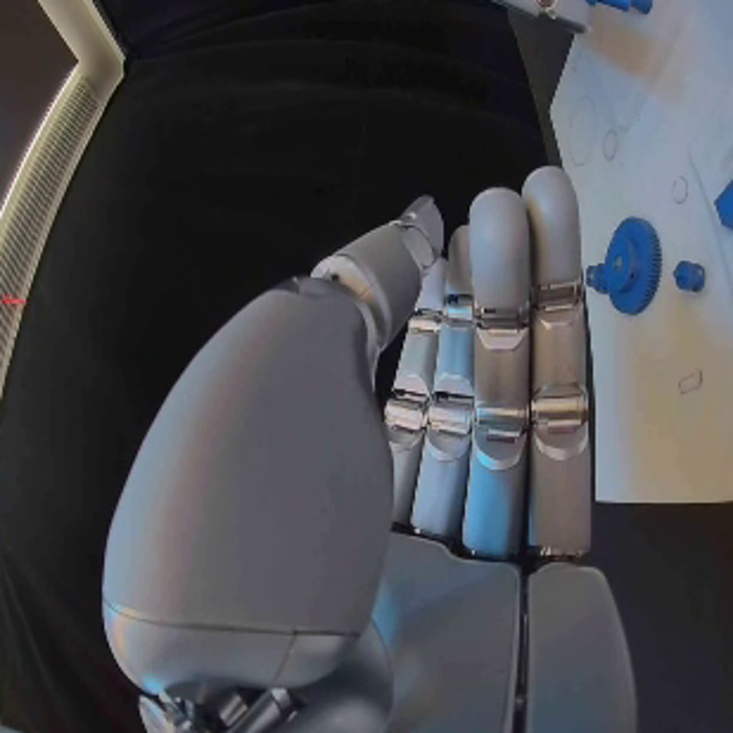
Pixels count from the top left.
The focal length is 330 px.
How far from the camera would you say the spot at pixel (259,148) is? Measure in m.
0.747
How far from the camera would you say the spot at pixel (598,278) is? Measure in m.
0.238
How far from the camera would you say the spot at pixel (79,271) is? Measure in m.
0.789
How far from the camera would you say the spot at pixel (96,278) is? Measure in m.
0.766
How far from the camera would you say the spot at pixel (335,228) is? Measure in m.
0.655
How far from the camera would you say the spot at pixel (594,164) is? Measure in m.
0.256
